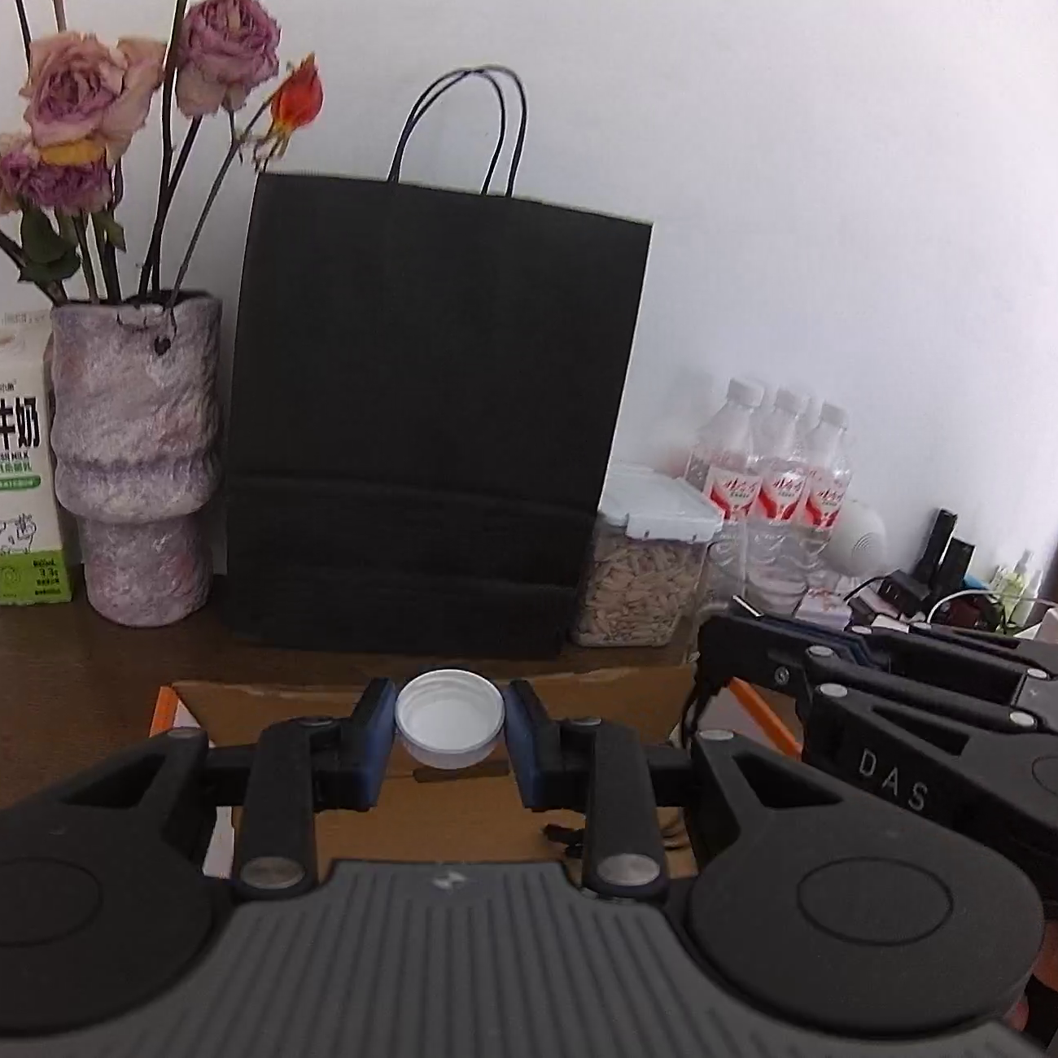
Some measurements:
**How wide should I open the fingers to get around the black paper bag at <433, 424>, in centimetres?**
25.6

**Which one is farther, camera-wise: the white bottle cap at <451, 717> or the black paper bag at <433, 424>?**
black paper bag

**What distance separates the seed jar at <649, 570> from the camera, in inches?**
18.2

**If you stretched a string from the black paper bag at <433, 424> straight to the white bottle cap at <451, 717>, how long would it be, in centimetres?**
27.8

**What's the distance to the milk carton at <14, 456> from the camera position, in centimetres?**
37.2

